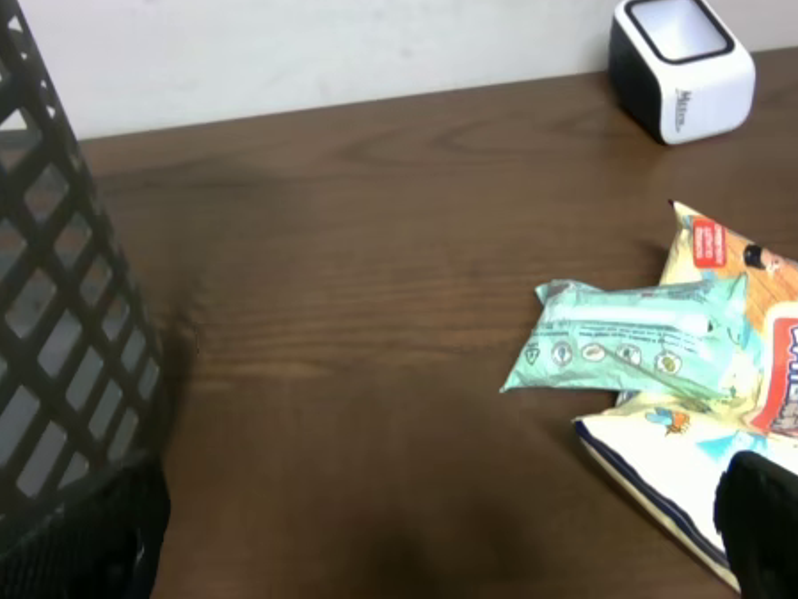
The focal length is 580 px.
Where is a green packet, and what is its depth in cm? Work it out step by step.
Position in the image: (653, 340)
Edge pixels: (527, 344), (745, 336)
Apparent size = sqrt((745 - 527)^2 + (344 - 336)^2) = 218 px
Actual size ≈ 10.6 cm
Depth = focal length * actual size / apparent size = 580 * 10.6 / 218 = 28.2 cm
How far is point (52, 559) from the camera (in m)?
0.072
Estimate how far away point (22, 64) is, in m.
0.197
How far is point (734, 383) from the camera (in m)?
0.267
